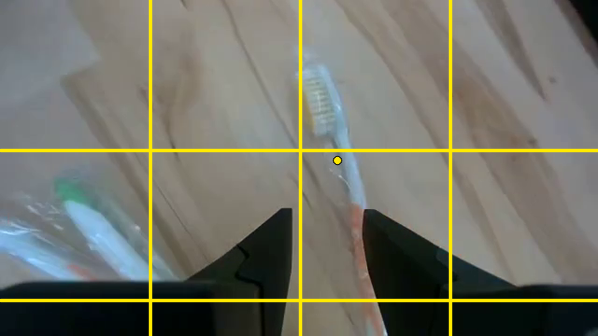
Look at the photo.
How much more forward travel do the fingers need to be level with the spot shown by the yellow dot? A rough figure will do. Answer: 4 centimetres
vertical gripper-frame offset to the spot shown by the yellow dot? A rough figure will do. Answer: up 1 centimetre
